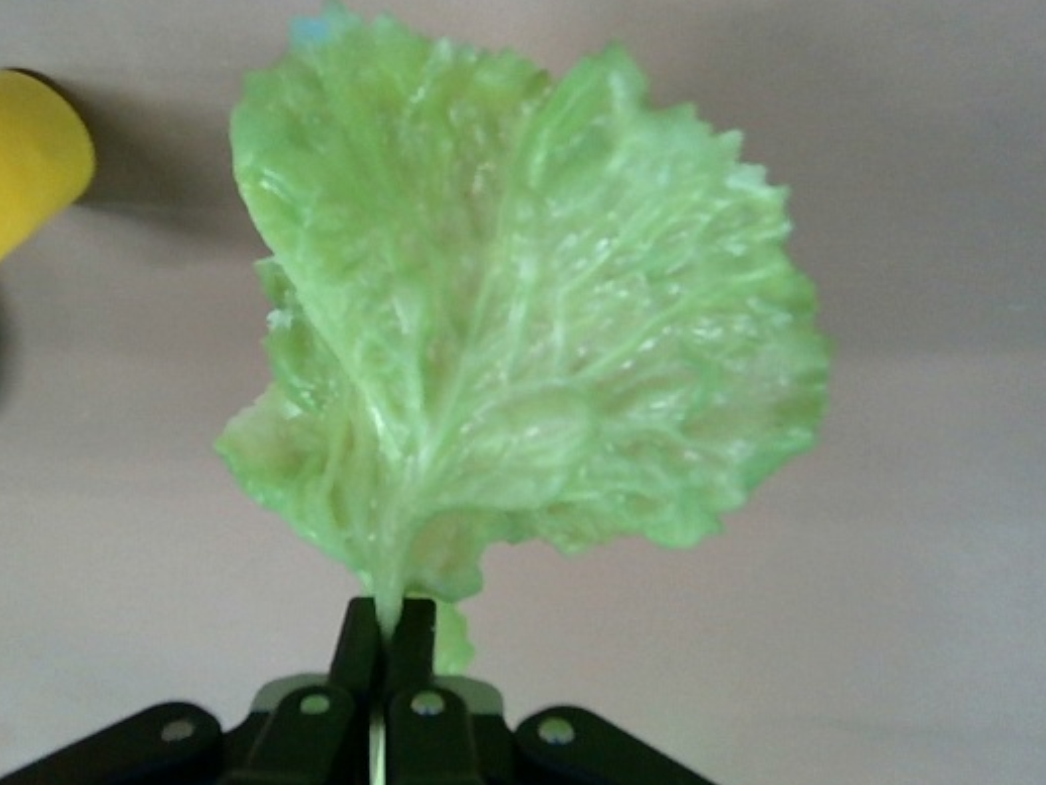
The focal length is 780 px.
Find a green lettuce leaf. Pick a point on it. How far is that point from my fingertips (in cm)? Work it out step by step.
Where the fingertips would meet: at (395, 646), depth ≈ 16.4 cm
Green lettuce leaf: at (544, 323), depth ≈ 13.0 cm
Ahead = object depth - fingertip depth = 13.0 - 16.4 = -3.4 cm
Right of the fingertips ≈ 2.7 cm
Down from the fingertips ≈ -6.6 cm
Distance = sqrt(ahead^2 + right^2 + down^2) = sqrt((-3.4)^2 + 2.7^2 + (-6.6)^2) = 7.9 cm
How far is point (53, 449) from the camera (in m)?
0.372
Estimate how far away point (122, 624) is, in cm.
46.2
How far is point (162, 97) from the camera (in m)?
0.250
